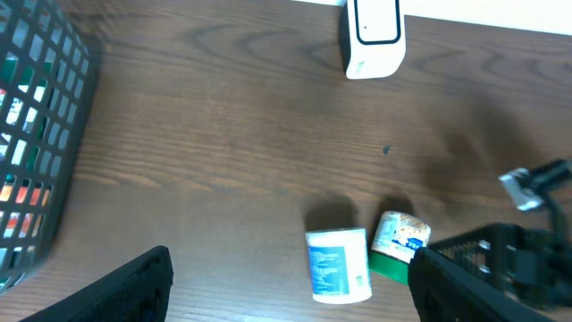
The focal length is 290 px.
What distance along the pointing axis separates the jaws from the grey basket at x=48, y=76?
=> 27.5 cm.
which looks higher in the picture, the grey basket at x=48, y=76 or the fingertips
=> The grey basket at x=48, y=76.
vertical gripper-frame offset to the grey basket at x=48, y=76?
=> Up: 1.3 cm.
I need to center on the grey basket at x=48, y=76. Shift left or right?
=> Left.
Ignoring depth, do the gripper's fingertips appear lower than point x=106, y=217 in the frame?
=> Yes.
